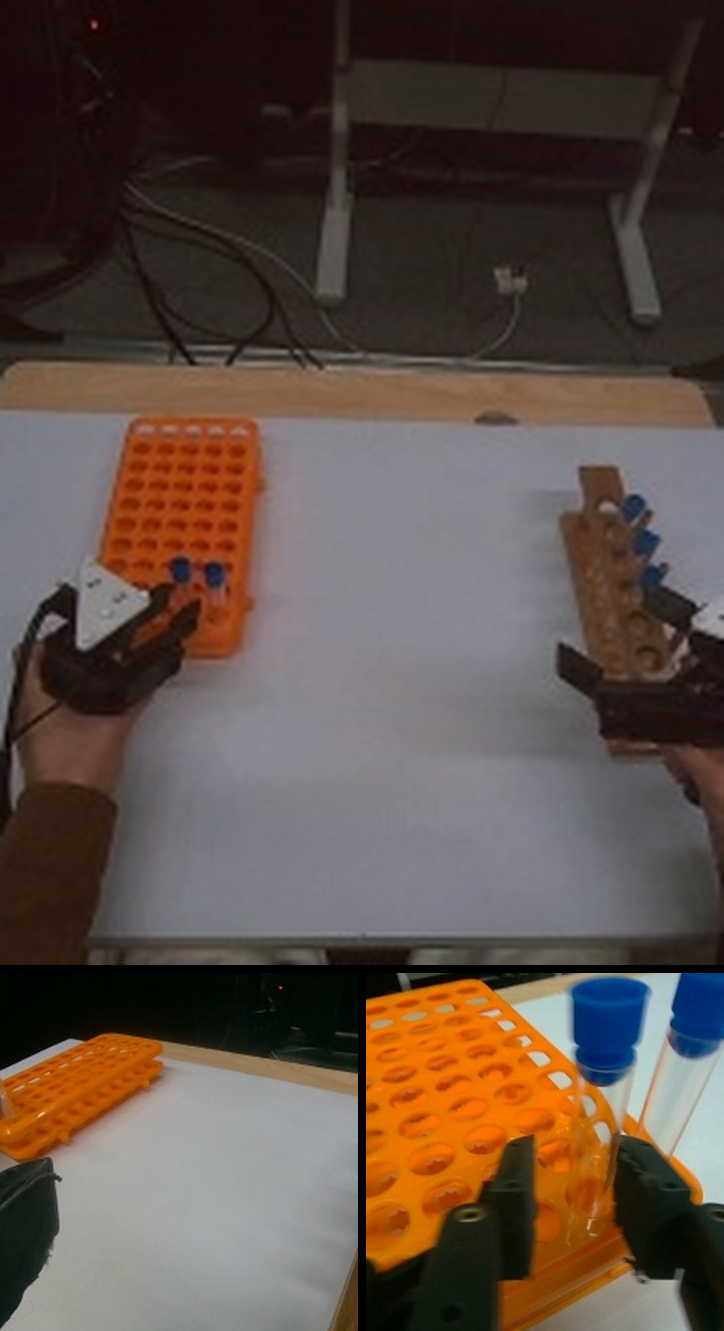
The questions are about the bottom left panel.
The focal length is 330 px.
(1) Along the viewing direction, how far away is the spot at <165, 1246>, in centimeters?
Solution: 25.1 cm
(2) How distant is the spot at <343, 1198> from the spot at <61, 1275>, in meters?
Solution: 0.226 m
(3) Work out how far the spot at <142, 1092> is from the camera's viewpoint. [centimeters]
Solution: 45.0 cm
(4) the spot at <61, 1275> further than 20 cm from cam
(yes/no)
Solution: yes
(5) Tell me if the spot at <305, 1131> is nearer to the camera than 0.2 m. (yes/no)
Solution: no
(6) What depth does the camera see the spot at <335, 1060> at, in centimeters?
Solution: 179.2 cm
